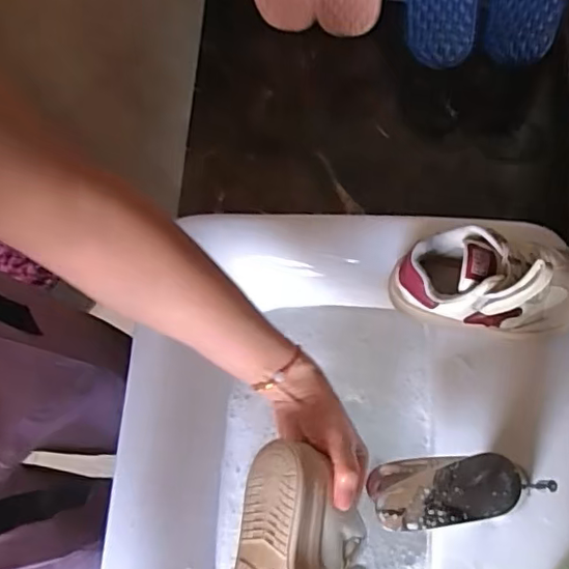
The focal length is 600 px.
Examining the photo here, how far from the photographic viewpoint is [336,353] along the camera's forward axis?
64.3cm

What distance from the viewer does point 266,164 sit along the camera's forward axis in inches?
30.10

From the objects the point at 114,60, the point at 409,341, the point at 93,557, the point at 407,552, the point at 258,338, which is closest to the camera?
the point at 258,338

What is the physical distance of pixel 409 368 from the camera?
0.620m

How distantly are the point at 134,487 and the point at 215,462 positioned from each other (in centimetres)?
8.0

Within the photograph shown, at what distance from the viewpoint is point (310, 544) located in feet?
1.475

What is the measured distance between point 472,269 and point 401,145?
1.031 ft

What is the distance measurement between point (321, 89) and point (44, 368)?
1.563 feet

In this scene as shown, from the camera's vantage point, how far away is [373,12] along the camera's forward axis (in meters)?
0.802

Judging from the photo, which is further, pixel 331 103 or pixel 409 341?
pixel 331 103

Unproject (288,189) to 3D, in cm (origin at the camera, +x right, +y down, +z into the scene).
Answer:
(1.2, -11.2, 75.9)

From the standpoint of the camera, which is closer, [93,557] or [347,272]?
[347,272]

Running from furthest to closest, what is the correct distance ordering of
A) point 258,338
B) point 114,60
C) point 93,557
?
point 114,60, point 93,557, point 258,338

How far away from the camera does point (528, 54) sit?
760 millimetres

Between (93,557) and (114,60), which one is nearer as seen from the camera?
(93,557)

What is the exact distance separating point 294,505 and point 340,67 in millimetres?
580

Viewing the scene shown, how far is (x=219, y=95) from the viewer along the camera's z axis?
824mm

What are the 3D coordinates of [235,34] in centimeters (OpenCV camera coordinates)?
(-5.4, -31.9, 84.1)

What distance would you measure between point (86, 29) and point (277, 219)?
38.0cm

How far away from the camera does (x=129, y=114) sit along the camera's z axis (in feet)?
3.032

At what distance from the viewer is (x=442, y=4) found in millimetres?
757

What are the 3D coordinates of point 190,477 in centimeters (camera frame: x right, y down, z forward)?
(-9.1, 19.8, 61.2)

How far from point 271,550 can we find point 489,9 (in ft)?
2.233
